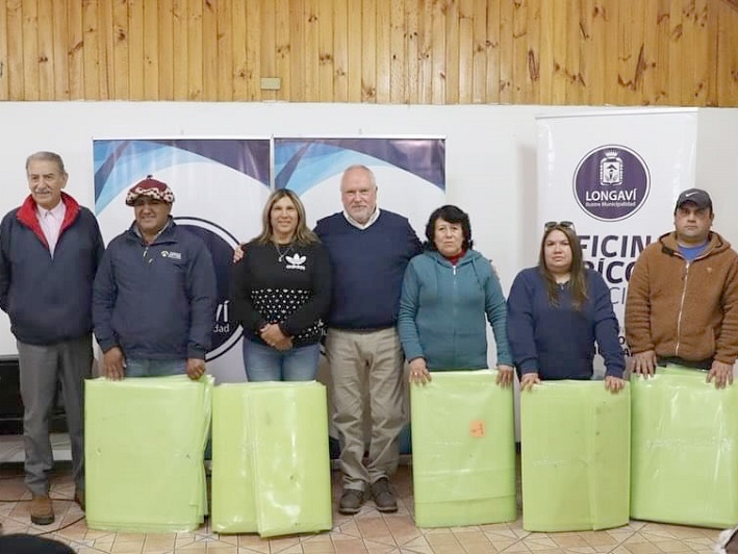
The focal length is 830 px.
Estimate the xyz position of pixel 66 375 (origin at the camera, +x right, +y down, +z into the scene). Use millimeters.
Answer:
(-1322, 429, 3616)

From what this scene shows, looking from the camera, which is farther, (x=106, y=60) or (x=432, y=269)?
(x=106, y=60)

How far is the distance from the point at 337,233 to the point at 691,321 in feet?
5.12

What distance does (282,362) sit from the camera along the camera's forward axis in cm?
363

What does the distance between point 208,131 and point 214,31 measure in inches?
20.8

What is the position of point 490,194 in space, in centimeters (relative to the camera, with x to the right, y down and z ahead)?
(66, -45, 451)

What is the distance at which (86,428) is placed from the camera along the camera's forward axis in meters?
3.41

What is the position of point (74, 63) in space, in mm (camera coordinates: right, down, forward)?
(-1514, -1100, 4257)

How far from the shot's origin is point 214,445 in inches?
132

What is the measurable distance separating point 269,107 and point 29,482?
215 centimetres

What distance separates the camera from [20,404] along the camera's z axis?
4.09 metres

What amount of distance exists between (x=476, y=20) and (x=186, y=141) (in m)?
1.69

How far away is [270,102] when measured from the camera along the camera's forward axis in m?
4.35

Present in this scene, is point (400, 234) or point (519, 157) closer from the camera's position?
point (400, 234)

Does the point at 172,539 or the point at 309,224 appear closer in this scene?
the point at 172,539

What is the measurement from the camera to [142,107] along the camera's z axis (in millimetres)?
4272

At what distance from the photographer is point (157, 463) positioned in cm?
337

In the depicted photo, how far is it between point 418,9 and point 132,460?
2.72 meters

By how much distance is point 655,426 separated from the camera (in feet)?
11.4

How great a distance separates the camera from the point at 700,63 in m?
4.65

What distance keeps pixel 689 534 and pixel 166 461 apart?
2153mm
